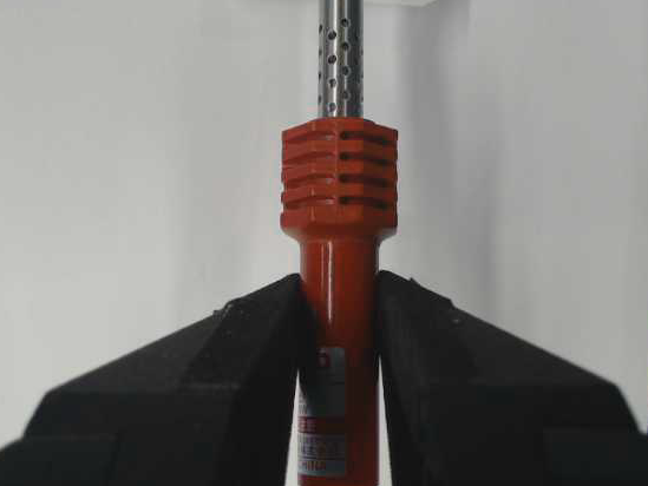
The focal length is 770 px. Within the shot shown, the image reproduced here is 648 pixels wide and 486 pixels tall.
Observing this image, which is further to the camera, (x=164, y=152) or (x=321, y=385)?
(x=164, y=152)

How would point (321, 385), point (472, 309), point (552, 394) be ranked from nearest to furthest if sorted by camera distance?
1. point (552, 394)
2. point (321, 385)
3. point (472, 309)

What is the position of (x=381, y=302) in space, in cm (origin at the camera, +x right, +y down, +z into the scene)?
(1.1, 1.1, 14.6)

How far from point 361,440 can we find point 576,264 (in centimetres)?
12.1

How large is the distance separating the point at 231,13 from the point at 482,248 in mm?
100

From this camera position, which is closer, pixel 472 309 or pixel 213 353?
pixel 213 353

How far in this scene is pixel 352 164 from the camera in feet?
0.499

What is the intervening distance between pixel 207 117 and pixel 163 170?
1.9cm

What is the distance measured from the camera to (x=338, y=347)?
5.90 inches

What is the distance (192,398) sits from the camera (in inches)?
3.18

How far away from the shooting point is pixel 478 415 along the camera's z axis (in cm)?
7.8

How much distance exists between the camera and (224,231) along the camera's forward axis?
219 millimetres

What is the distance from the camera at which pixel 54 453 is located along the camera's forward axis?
2.82 inches

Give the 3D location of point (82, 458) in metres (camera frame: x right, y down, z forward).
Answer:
(-0.022, 0.020, 0.071)

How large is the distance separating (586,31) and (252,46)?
0.325ft

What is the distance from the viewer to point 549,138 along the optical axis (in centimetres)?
23.1

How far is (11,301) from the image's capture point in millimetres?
212

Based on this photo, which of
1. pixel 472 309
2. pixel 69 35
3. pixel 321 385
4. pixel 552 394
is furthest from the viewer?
pixel 472 309

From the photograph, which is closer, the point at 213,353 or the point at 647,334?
the point at 213,353

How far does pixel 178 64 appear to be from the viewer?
210 mm

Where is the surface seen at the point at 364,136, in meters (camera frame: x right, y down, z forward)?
(0.008, -0.021, 0.155)

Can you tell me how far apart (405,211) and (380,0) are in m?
0.060
